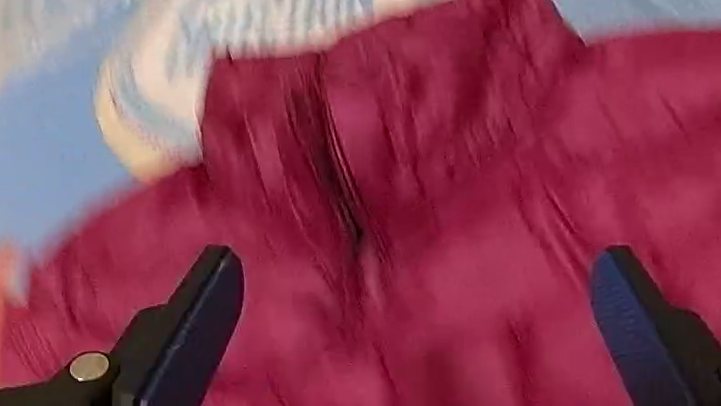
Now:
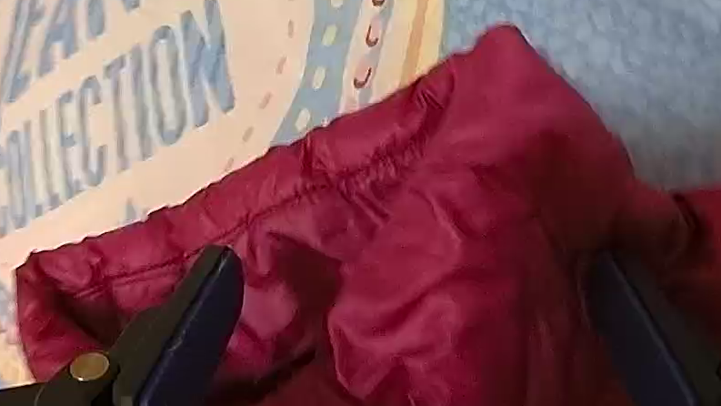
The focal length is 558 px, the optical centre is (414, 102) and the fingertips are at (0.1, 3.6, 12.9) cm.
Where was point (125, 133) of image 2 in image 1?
[296, 22]
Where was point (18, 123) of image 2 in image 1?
[208, 14]
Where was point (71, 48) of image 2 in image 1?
out of view
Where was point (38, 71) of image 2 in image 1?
out of view
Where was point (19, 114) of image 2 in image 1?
[211, 10]
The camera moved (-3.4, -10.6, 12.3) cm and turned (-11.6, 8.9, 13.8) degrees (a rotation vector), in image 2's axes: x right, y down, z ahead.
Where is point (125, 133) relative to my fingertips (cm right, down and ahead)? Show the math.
In image 1: (296, 22)
Lens distortion: noticeable, but triangulation still works here
With the camera's turn undone = (296, 22) rotated by (11.6, -8.9, -13.8) degrees = (162, -59)
Shift in y = -59 - 133 = -192 px
Pixels from centre = -59 - 102 = -161 px
Depth = (focal length * move down - pixels from centre * move ahead) / shift = (558 * (-10.6) - (-161) * 12.3) / (-192) = (-5914.8 - (-1980.3)) / (-192) = -3934.5 / (-192) = 20.5 cm
Right of the camera ~ -11.7 cm
Down from the camera ~ 1.3 cm
From the fingertips = (right, down, depth) - fingertips = (-11.7, 1.3, 20.5) - (0.1, 3.6, 12.9) = (-11.8, -2.3, 7.6) cm
Between the fingers? no
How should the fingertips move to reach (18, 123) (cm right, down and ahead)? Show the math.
In image 1: (208, 14)
Lens distortion: noticeable, but triangulation still works here
With the camera's turn undone = (208, 14) rotated by (11.6, -8.9, -13.8) degrees = (58, -47)
Shift in y = -47 - 123 = -170 px
Pixels from centre = -47 - 102 = -149 px
Depth = (focal length * move down - pixels from centre * move ahead) / shift = (558 * (-10.6) - (-149) * 12.3) / (-170) = (-5914.8 - (-1832.7)) / (-170) = -4082.1 / (-170) = 24.0 cm
Right of the camera ~ -20.9 cm
Down from the camera ~ 1.1 cm
From the fingertips = (right, down, depth) - fingertips = (-20.9, 1.1, 24.0) - (0.1, 3.6, 12.9) = (-21.0, -2.5, 11.1) cm
Between the fingers? no
